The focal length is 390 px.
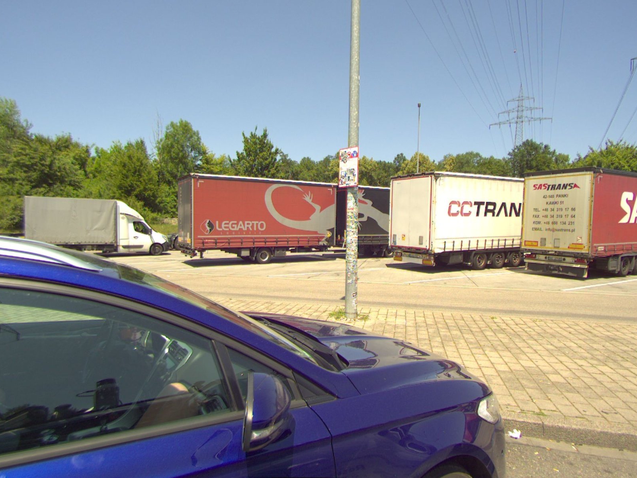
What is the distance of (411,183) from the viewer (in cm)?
1684

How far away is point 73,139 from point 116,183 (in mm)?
13269

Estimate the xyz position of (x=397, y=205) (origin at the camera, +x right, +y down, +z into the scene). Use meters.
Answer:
(3.48, -1.43, 17.58)

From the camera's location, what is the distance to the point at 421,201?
1637 cm

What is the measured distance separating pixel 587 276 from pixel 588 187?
328cm

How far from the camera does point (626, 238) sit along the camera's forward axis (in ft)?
53.9

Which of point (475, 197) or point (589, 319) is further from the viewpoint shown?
point (475, 197)

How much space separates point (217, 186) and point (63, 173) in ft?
98.7

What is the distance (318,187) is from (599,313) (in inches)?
565

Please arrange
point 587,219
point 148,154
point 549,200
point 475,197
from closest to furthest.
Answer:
point 587,219 → point 549,200 → point 475,197 → point 148,154

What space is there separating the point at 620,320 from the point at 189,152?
39589 millimetres

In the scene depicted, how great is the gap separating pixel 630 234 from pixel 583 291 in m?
7.30

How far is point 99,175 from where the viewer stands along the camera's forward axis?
4034 cm

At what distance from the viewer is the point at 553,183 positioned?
51.5 feet

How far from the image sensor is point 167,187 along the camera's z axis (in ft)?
132

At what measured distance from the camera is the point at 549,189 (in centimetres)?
1581

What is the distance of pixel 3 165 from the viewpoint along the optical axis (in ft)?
133

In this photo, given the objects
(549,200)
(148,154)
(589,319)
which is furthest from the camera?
(148,154)

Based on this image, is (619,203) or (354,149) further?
(619,203)

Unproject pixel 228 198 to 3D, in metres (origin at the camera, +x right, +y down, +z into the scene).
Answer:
(-4.16, -1.79, 17.93)

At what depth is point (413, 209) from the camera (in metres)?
16.8

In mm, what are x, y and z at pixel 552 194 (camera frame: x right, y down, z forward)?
(9062, -1642, 15687)

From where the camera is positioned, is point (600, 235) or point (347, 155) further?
point (600, 235)
